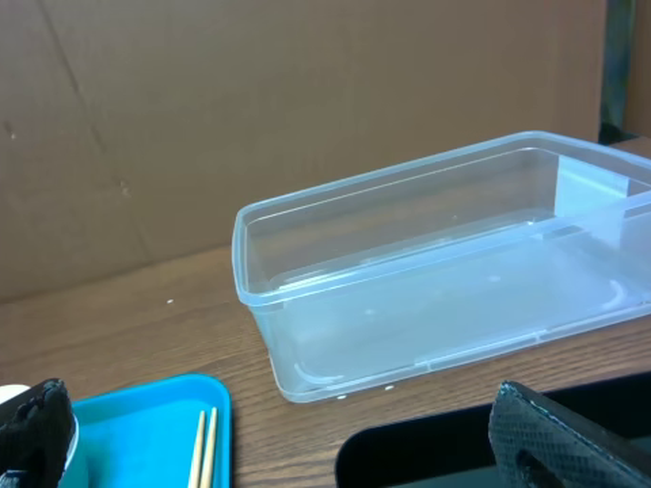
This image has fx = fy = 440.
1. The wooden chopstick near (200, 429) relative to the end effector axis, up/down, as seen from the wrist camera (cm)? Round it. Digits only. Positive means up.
-20
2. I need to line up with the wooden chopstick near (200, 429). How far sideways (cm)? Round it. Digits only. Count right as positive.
-6
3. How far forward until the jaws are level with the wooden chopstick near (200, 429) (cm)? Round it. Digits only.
17
